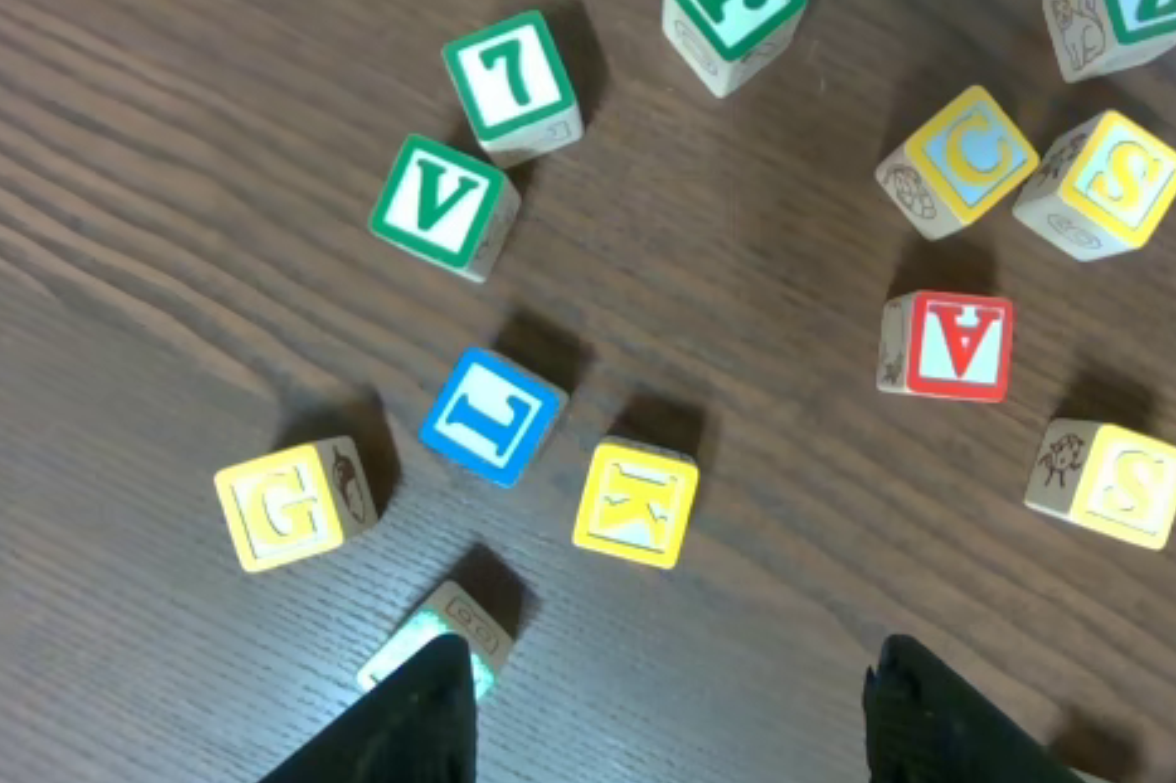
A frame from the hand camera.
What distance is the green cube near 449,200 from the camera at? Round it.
It's 23 centimeters away.
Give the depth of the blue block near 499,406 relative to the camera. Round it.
Looks like 23 centimeters.
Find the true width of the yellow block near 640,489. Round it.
My estimate is 3 centimeters.
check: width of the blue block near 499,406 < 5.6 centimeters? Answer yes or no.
Yes
